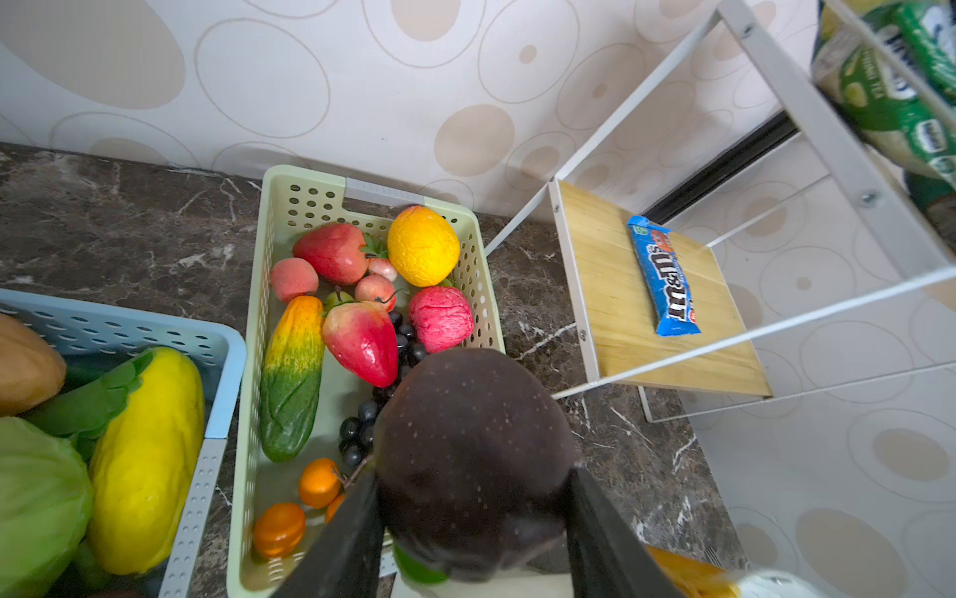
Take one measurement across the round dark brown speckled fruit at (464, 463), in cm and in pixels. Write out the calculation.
Physical size ~ 5.2 cm
Endpoints: (376, 468), (574, 459)
Size in pixels = sqrt((574 - 376)**2 + (468 - 459)**2) = 198 px
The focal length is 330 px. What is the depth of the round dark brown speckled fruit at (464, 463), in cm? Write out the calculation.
Distance from the camera = focal length * physical size / size in pixels = 330 * 5.2 / 198 = 8.7 cm
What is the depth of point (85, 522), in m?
0.173
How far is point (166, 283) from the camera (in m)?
0.286
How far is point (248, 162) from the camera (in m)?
0.361
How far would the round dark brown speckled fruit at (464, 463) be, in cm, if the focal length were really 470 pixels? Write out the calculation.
Distance from the camera = focal length * physical size / size in pixels = 470 * 5.2 / 198 = 12.3 cm
